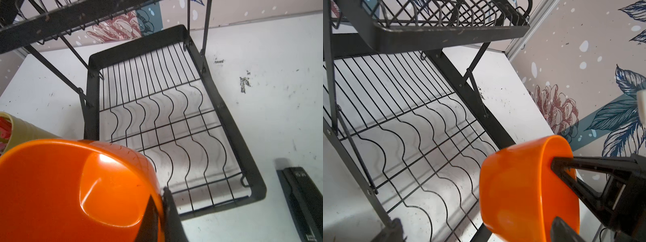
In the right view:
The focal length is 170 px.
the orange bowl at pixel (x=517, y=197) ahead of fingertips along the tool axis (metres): 0.060
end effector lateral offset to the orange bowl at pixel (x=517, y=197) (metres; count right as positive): +0.043
